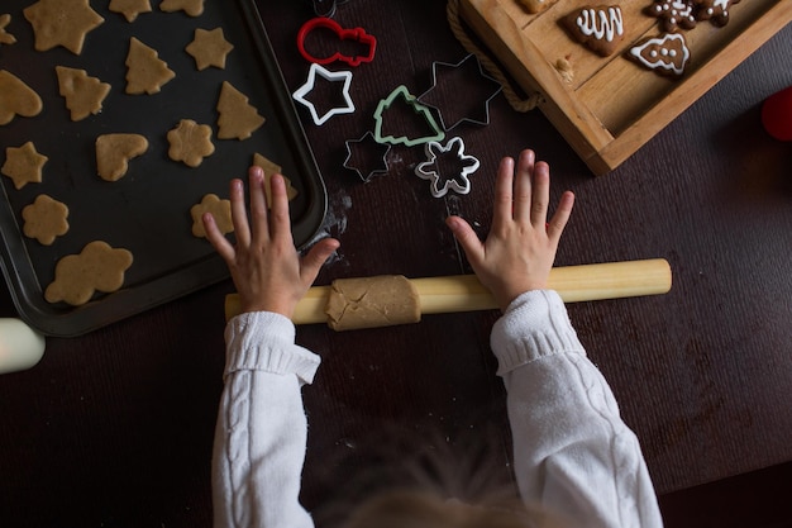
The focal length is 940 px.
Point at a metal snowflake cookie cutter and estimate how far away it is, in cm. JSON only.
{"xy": [457, 86], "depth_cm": 86.5}
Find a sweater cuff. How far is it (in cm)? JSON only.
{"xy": [267, 347], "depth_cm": 76.6}
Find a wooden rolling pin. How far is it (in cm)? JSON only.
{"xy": [483, 300], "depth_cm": 82.0}
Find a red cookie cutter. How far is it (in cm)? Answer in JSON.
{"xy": [342, 36], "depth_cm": 85.7}
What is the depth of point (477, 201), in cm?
85.6
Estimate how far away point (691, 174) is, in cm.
89.4
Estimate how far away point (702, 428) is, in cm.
85.6
